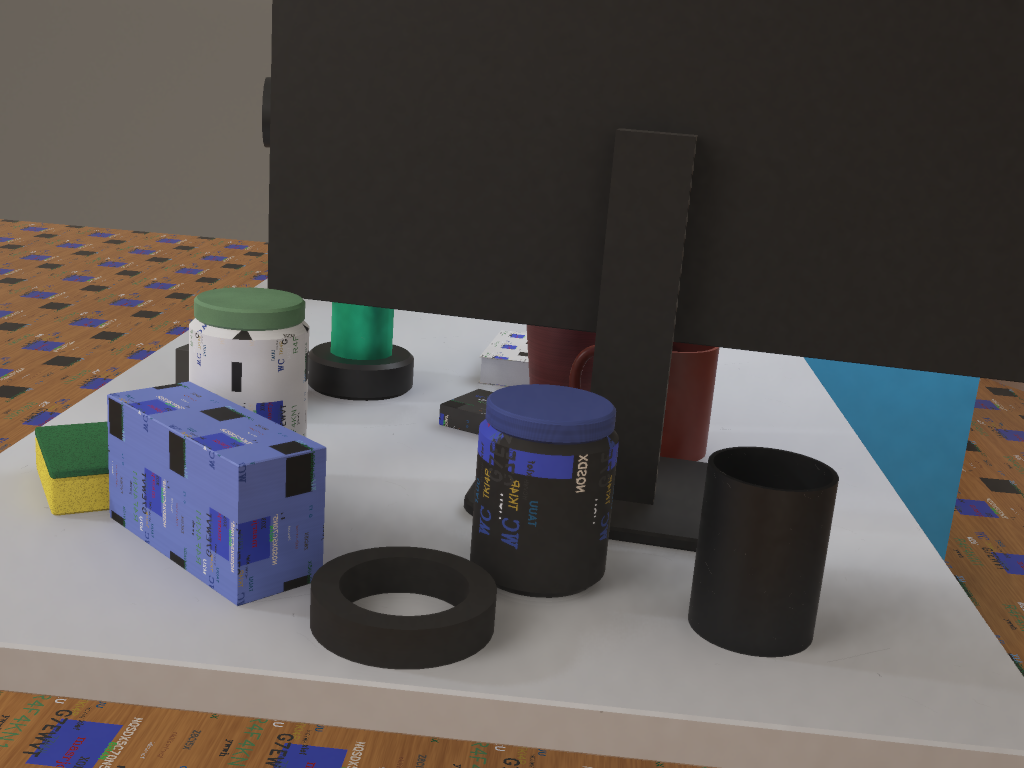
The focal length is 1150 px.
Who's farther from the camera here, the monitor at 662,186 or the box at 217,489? That would be the monitor.
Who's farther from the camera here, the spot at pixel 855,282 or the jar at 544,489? That would be the spot at pixel 855,282.
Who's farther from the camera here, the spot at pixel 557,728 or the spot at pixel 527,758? That would be the spot at pixel 527,758.
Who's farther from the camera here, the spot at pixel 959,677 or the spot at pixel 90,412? That would be the spot at pixel 90,412.
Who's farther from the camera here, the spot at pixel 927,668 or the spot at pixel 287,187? That would be the spot at pixel 287,187.
